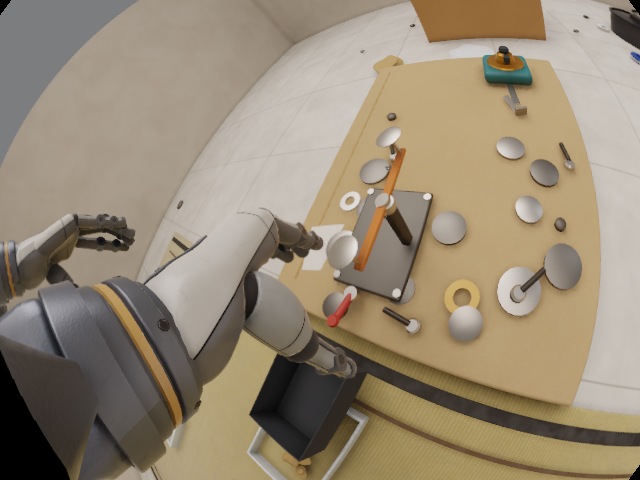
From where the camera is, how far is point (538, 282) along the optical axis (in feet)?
0.878

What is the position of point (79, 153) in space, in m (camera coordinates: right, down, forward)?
(-2.024, -0.728, 1.138)

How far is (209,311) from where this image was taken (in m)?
0.071

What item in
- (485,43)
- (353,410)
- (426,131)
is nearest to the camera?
(353,410)

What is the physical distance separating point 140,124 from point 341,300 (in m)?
2.282

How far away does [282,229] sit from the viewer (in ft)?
0.505

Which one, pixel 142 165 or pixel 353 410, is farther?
pixel 142 165

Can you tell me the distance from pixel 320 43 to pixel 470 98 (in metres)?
2.071

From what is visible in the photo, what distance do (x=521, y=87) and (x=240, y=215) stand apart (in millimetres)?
819

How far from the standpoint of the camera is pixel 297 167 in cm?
89.9

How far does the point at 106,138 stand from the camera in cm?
130.3

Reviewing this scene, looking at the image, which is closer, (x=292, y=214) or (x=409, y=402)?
(x=409, y=402)

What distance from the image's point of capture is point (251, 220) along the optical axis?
11.9 cm

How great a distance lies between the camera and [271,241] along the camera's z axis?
0.407 feet

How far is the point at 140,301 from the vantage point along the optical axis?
5.4 centimetres

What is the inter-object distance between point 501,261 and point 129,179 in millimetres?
2432

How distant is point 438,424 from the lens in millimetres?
298

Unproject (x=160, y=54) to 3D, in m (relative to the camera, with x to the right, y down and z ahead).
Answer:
(-1.541, -1.792, 1.395)

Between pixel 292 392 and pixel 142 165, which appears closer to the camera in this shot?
pixel 292 392

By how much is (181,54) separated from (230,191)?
188.6 centimetres

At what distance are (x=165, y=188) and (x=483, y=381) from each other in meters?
2.443

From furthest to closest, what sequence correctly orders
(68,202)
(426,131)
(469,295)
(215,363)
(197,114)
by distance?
(197,114), (68,202), (426,131), (469,295), (215,363)

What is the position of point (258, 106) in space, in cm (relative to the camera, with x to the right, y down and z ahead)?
(-49.9, -108.3, 165.8)
